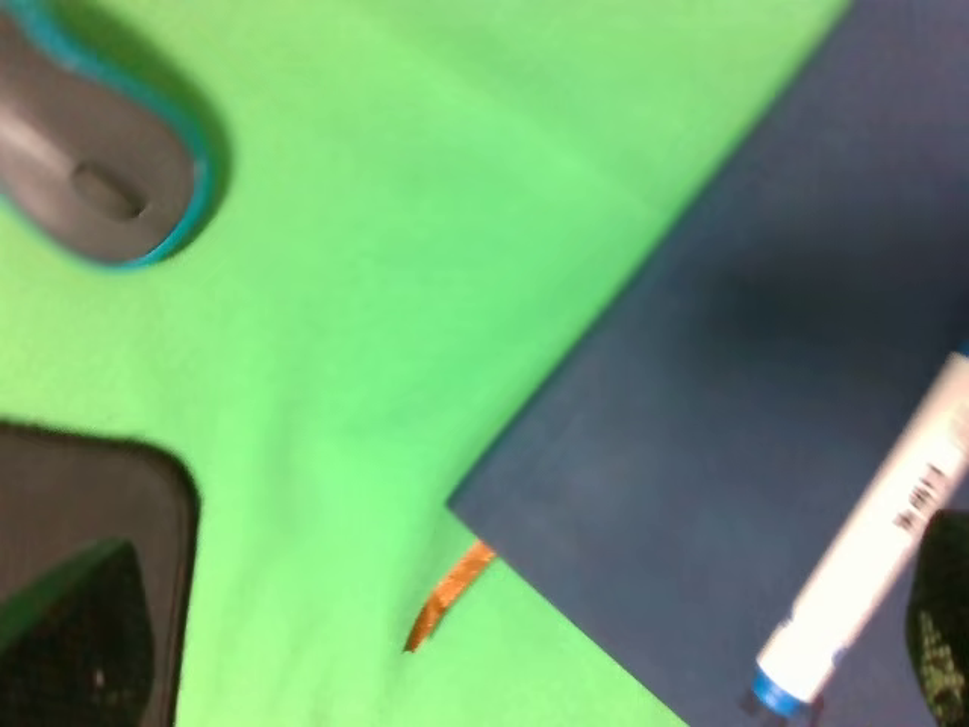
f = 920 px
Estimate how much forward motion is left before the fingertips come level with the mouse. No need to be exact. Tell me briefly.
About 0.16 meters along the axis.
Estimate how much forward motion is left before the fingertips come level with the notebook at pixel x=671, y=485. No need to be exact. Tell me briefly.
About 0.13 meters along the axis.
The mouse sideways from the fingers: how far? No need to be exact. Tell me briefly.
0.11 meters to the left, more or less.
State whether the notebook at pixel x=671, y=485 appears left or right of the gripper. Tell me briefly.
I'm going with right.
